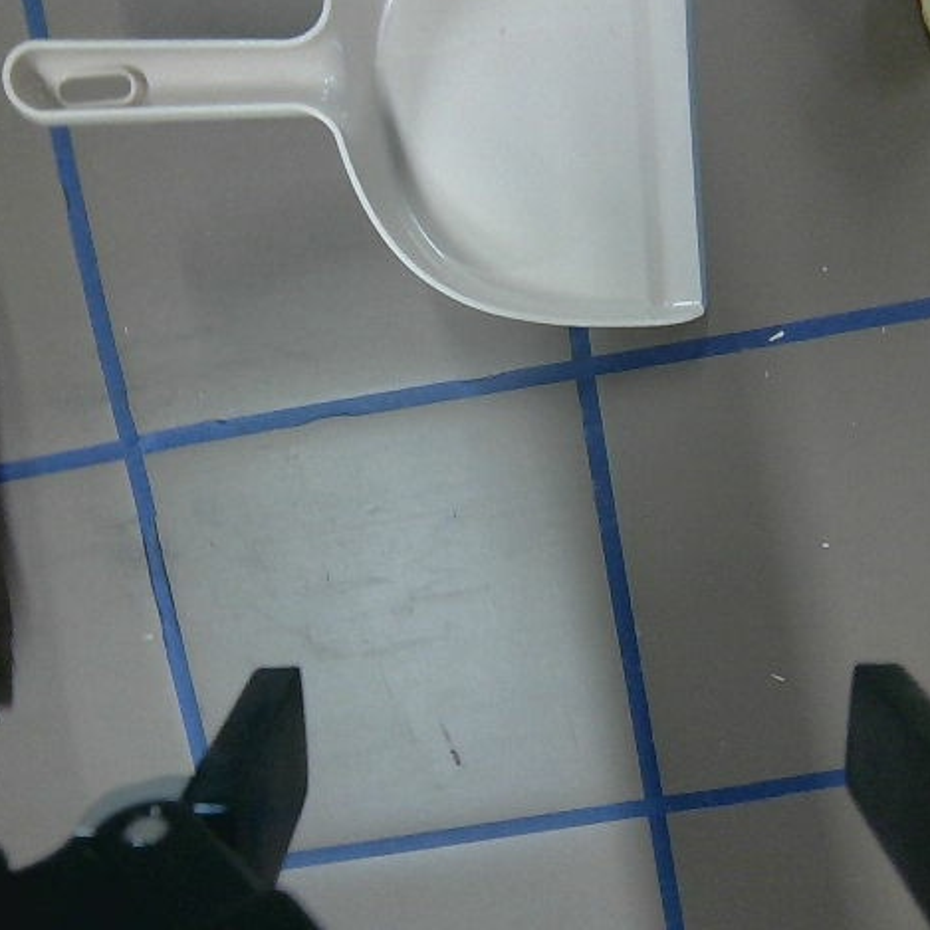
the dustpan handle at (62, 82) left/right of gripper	left
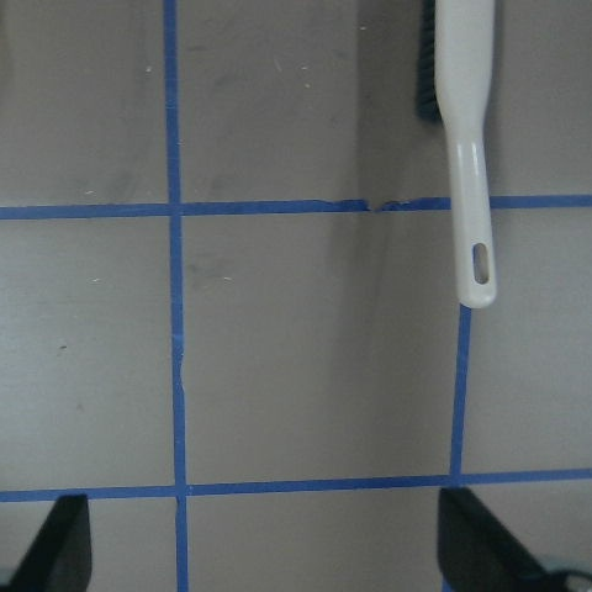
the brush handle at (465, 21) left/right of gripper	right
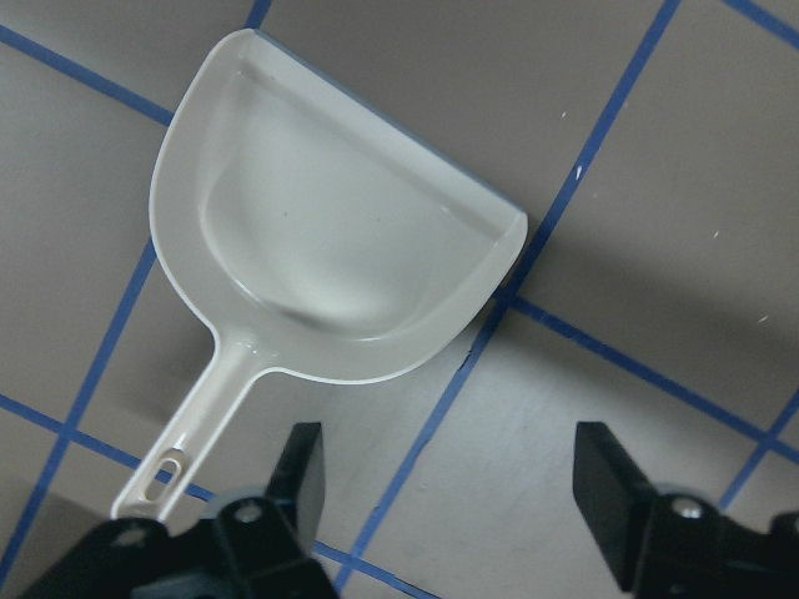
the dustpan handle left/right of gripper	left
